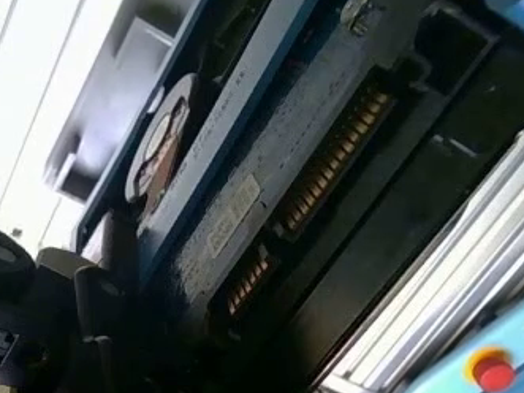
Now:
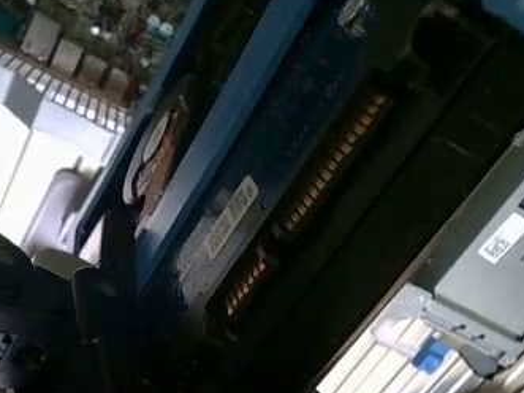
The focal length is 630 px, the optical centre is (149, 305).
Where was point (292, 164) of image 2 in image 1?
on the gripper
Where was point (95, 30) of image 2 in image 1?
out of view
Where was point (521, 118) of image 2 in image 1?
on the gripper
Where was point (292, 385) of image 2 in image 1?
on the gripper
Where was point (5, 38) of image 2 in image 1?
out of view
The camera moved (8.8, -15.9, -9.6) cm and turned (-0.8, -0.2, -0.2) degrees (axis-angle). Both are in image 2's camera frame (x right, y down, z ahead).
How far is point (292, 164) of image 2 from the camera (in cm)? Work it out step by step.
Match in image 1: it moves with the camera, so can't triangulate
Depth ≈ 10.0 cm
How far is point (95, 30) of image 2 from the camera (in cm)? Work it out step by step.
Match in image 1: out of view, so can't triangulate
Depth ≈ 39.6 cm
